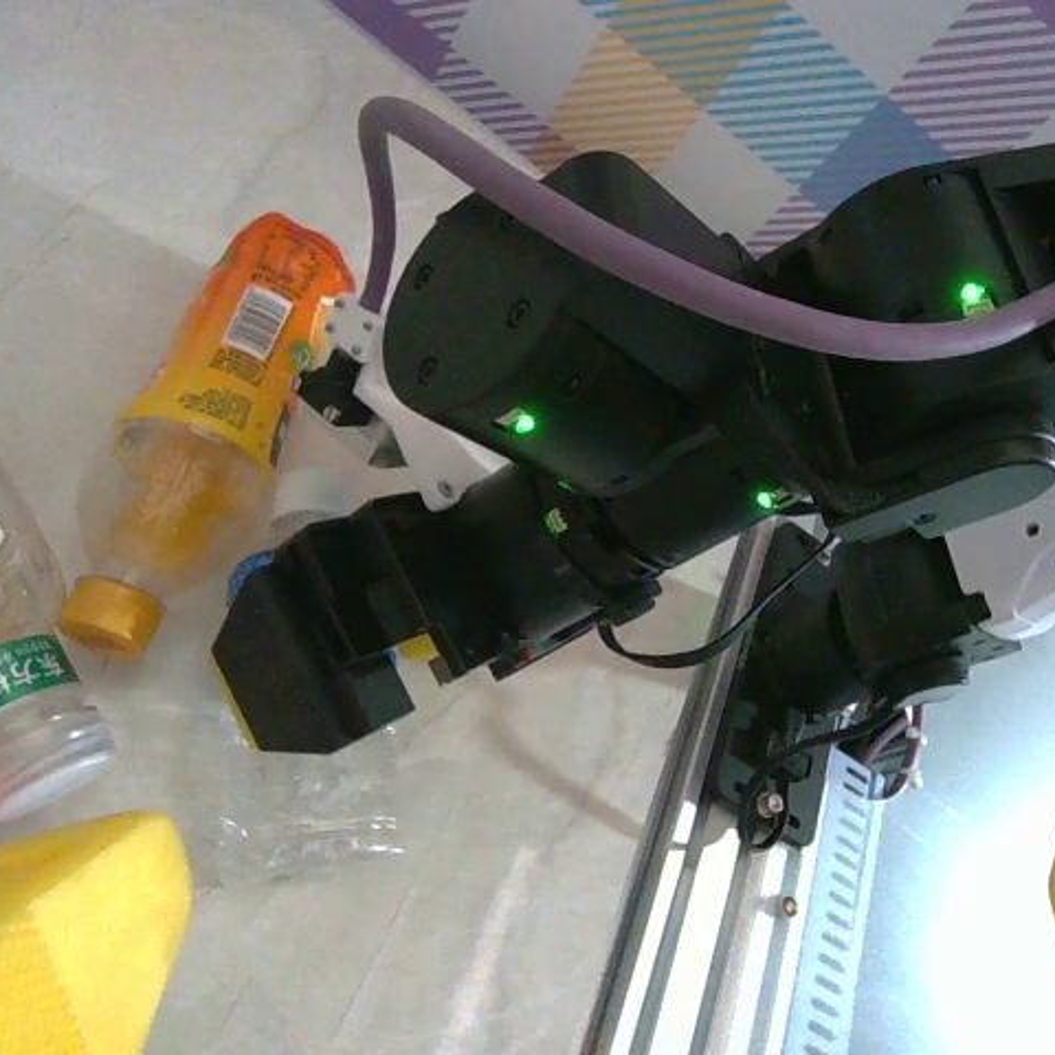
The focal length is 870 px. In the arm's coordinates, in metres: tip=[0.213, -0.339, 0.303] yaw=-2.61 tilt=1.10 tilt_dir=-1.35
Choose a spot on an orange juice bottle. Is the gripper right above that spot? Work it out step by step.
Orange juice bottle: at (172, 500)
Spot straight below the gripper: (197, 1005)
Gap right in the image ~ -0.055 m
Gap up in the image ~ 0.171 m
Image right, in the arm's axes = (cos(yaw), sin(yaw)) = (cos(-2.61), sin(-2.61)) = (-0.862, -0.507)
Image up, in the arm's axes = (-sin(yaw), cos(yaw)) = (0.507, -0.862)
Move = gap right * image right + gap up * image up = -0.055 * (-0.862, -0.507) + 0.171 * (0.507, -0.862) = (0.134, -0.120) m
Goal = tip + move = (0.213, -0.339) + (0.134, -0.120) = (0.347, -0.459) m
Distance to move = sqrt(0.134**2 + (-0.120)**2) = 0.180 m
Lined up (within 0.02 m)? 0.180 >= 0.02, so no
